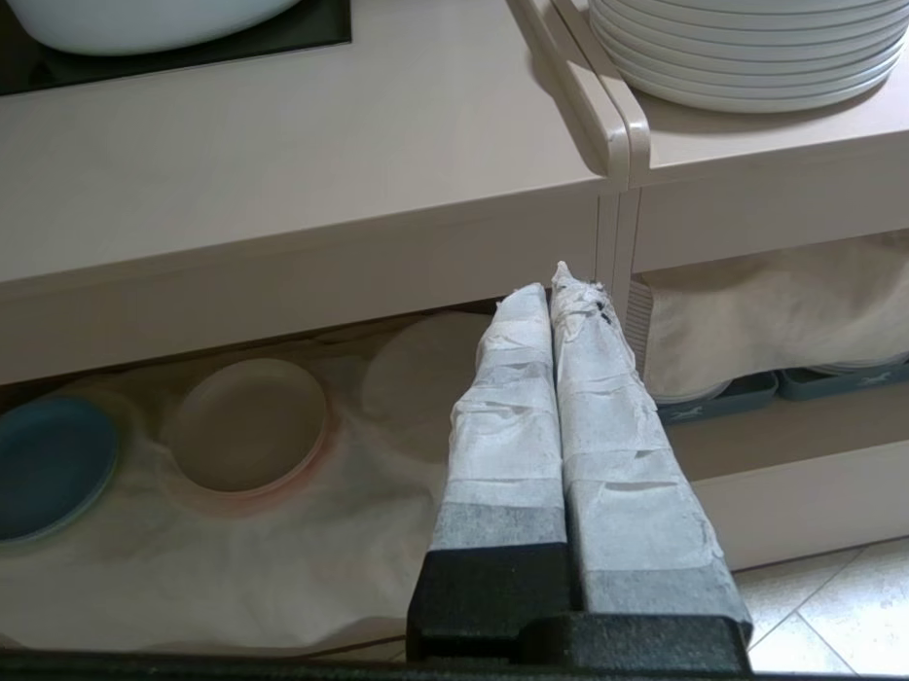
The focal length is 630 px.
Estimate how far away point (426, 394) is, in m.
0.811
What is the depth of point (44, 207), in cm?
43.8
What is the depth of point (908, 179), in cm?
45.9
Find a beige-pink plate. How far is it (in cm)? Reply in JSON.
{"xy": [246, 427], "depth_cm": 80.0}
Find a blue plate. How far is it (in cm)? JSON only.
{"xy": [29, 466], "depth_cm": 78.1}
